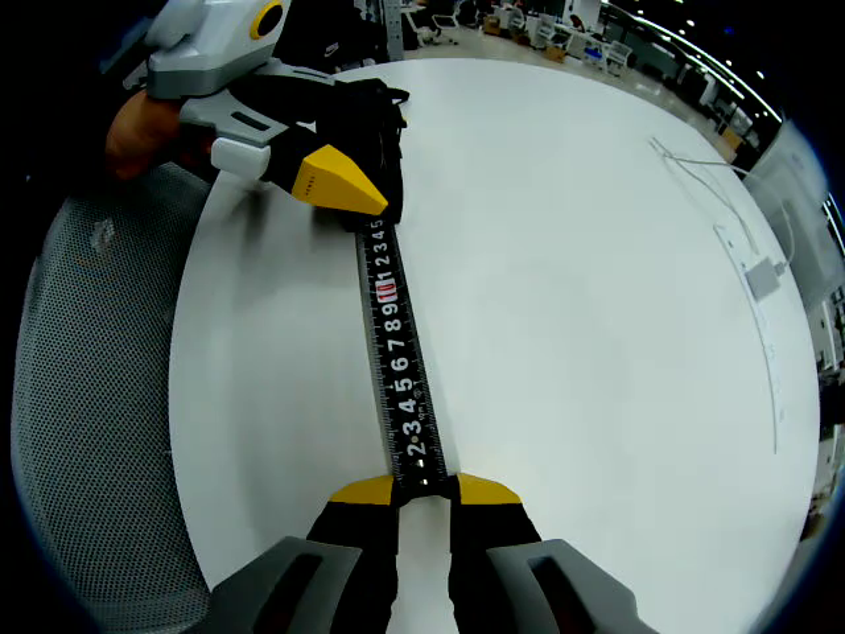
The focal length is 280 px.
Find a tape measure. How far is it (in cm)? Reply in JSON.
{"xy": [405, 410], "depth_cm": 11.4}
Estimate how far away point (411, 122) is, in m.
0.205
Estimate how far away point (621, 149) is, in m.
0.208
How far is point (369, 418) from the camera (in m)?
0.130
